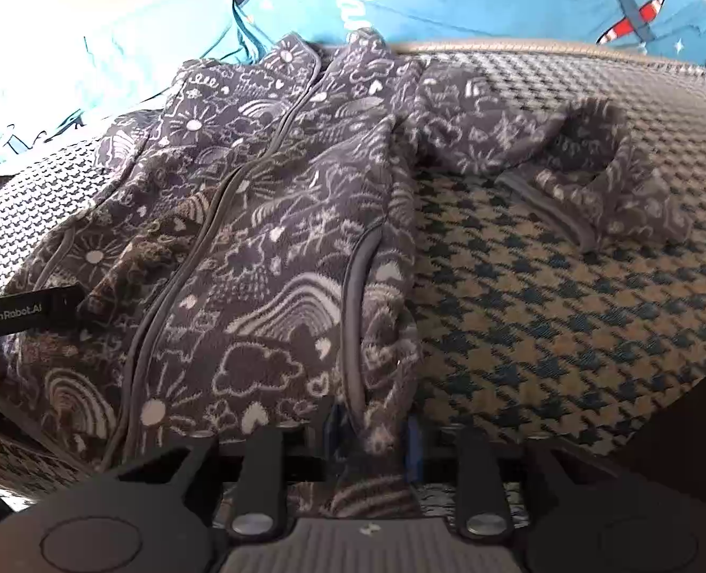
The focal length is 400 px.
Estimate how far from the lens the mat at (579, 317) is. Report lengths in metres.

0.192

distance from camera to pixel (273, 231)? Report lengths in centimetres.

22.5

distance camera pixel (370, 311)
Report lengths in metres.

0.165

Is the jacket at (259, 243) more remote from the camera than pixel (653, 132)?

No

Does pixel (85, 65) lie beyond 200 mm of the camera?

Yes

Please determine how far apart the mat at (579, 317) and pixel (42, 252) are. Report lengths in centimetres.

37.0

